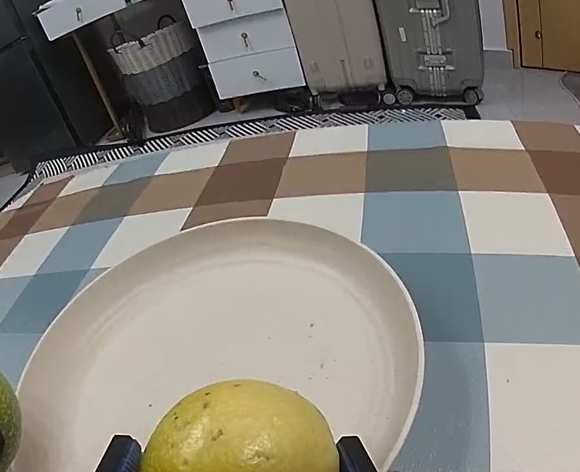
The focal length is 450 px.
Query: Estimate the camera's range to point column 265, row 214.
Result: Roughly 34.2 cm
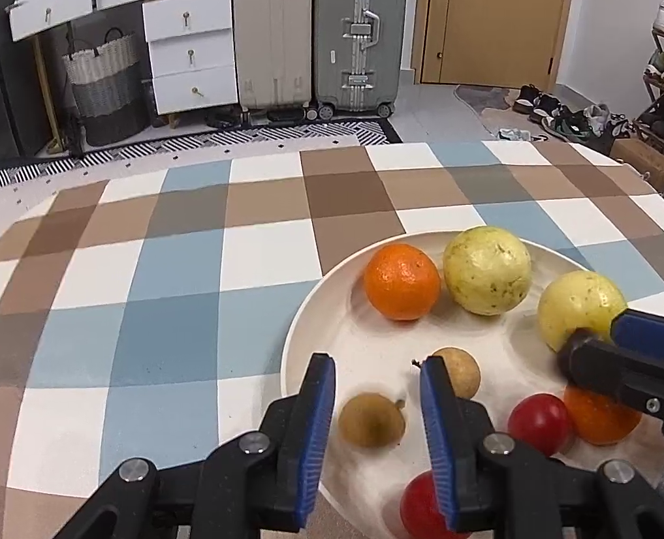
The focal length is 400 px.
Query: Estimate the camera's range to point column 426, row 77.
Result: Roughly 222.4 cm
